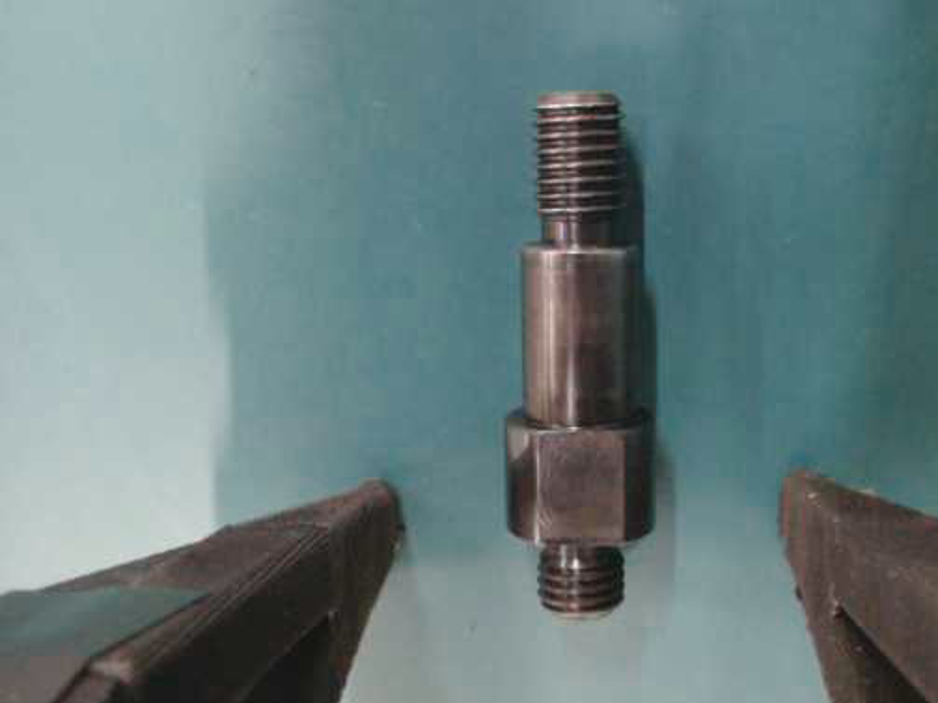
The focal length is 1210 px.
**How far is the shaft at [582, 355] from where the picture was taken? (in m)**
0.150 m

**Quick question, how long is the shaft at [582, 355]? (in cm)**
6.6 cm

